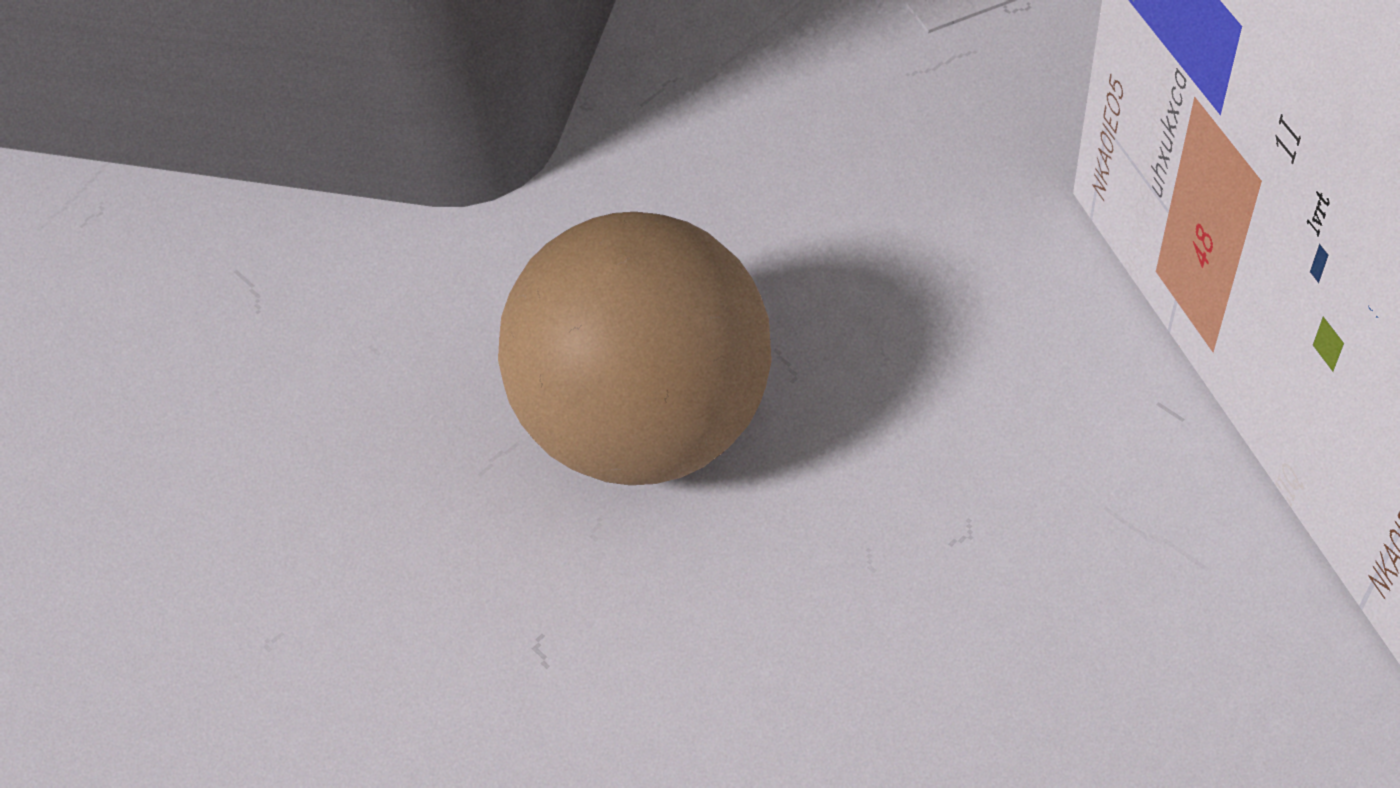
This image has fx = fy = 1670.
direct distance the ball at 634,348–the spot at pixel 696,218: 71 mm
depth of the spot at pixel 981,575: 259 mm
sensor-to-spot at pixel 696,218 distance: 306 mm
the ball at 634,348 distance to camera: 241 mm
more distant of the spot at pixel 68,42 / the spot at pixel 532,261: the spot at pixel 68,42
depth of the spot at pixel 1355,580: 248 mm
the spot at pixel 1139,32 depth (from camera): 257 mm
